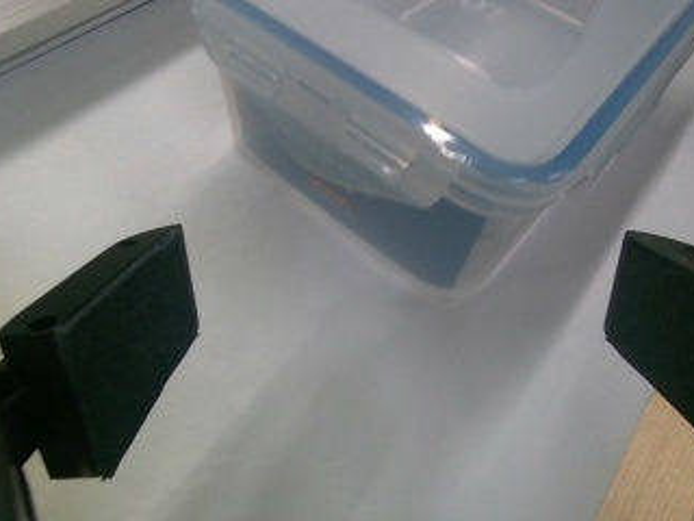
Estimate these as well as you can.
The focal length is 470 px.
- pixel of the container: (x=430, y=120)
